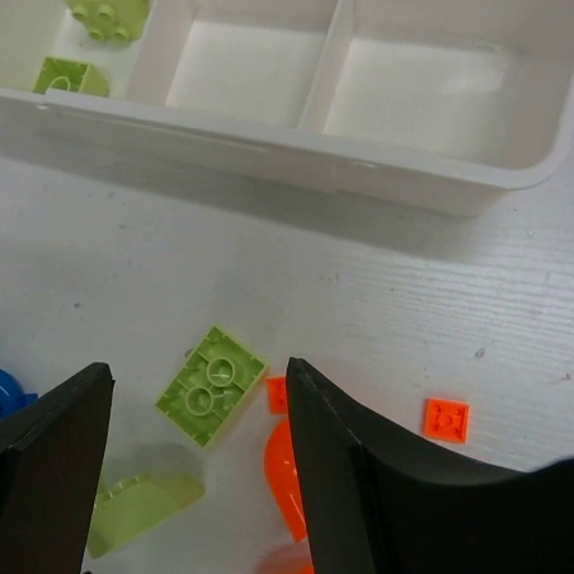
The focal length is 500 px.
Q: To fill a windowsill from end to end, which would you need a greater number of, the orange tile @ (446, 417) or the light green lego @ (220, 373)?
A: The orange tile
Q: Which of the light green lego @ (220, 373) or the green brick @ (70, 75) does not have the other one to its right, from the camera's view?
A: The light green lego
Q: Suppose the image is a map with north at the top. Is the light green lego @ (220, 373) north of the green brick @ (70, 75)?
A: No
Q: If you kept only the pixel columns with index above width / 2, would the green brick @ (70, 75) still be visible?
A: No
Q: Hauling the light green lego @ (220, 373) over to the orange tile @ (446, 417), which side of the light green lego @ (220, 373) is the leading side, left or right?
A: Right
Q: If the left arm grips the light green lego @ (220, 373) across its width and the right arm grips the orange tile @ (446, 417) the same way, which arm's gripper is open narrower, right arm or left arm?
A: Right arm
